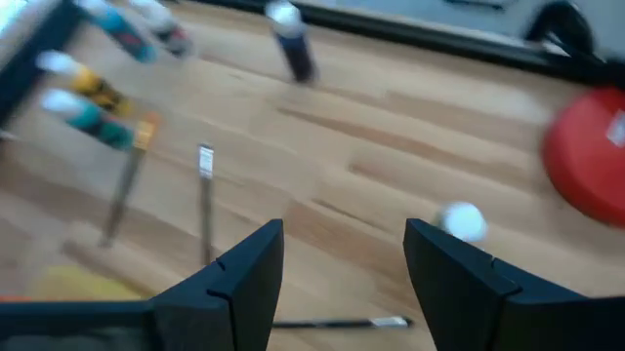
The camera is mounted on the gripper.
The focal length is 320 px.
Input: Which has less clearance from the photo's top edge, the larger yellowish bottle at (x=55, y=61) or the white cap at (x=463, y=222)?
Output: the larger yellowish bottle
Input: Is the larger yellowish bottle at (x=55, y=61) more or less of a hazard to an arm working on the right side of the view than to one on the left?
Output: less
Input: Is the white cap at (x=463, y=222) closer to the image's right edge than to its left edge?
Output: yes
Input: If a laser pointer held at the white cap at (x=463, y=222) put its dot on the larger yellowish bottle at (x=55, y=61), in which direction across the image was it shining, left or right?
Output: left
Input: To focus on the white cap at (x=463, y=222) instead of the larger yellowish bottle at (x=55, y=61), should a photographer set the lens nearer or farther?
Output: nearer
